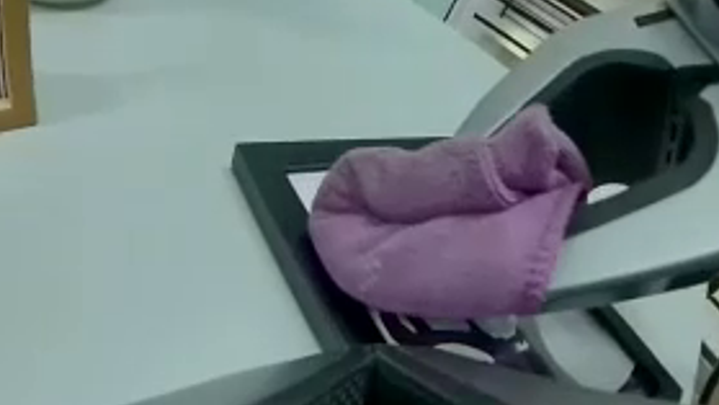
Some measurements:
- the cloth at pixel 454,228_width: 0.048 m
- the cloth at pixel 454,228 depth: 0.101 m
